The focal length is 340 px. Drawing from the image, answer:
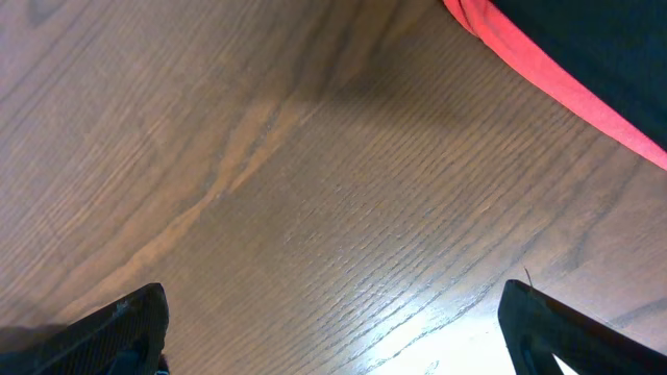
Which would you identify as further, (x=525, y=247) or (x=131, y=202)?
(x=131, y=202)

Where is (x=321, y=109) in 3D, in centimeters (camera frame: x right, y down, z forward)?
(-0.6, -5.3, 23.8)

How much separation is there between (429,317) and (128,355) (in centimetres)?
18.6

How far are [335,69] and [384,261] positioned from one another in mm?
137

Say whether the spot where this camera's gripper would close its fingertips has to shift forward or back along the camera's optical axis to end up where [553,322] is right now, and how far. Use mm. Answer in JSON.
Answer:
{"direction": "back", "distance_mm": 24}

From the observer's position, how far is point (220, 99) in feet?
0.850

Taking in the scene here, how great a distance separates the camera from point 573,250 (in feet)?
0.652

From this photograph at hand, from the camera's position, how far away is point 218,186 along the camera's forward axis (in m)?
0.262

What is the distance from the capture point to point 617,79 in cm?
18.3

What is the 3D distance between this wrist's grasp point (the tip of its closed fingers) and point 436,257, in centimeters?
14.4

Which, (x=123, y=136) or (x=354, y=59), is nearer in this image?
(x=354, y=59)

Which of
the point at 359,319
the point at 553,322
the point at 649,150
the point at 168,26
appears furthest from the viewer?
the point at 168,26

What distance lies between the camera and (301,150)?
0.242 meters

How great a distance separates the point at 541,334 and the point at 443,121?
0.532ft

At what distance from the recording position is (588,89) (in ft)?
0.607

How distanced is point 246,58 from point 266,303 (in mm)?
184

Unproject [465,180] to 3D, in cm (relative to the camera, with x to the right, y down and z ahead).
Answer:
(8.5, -0.3, 21.4)

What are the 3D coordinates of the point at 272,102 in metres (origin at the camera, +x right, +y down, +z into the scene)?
(-0.042, -0.061, 0.247)

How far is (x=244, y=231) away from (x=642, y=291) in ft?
0.830

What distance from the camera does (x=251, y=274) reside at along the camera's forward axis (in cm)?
25.7

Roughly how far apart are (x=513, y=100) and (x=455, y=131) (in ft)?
0.123

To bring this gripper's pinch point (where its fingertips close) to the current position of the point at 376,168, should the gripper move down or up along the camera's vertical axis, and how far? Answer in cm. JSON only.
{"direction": "up", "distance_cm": 4.7}

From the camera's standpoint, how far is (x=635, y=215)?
19.0cm

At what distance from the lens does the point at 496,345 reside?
0.695ft

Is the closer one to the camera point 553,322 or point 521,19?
point 553,322

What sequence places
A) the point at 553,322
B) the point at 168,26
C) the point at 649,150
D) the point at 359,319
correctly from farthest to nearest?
the point at 168,26
the point at 359,319
the point at 649,150
the point at 553,322

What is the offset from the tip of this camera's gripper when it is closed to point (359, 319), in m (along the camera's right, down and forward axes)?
(0.020, 0.058, 0.141)
